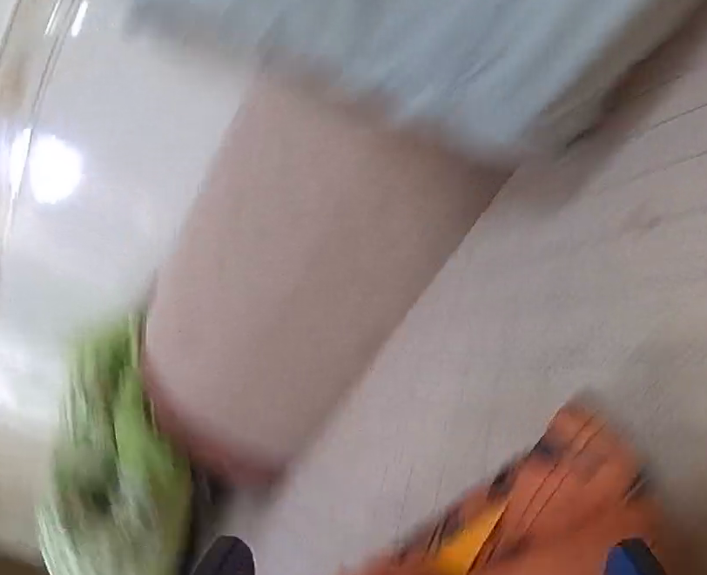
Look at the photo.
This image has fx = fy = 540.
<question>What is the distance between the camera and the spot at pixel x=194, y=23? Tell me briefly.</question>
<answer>I'd say 35.2cm.</answer>
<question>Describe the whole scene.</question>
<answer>The view is tilted and blurred, with a broad pinkish-beige shape across the middle and pale blue material above it. A bright green item is at the lower left and an orange item with some yellow is at the lower right. Dark gripper tips show along the bottom, and a pale surface lies behind.</answer>
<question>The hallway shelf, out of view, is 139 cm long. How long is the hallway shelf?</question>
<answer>139 cm long</answer>
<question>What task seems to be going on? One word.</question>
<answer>Unclear</answer>
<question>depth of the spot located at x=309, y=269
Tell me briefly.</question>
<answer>Around 46.4cm.</answer>
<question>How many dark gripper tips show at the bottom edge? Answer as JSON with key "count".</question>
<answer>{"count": 2}</answer>
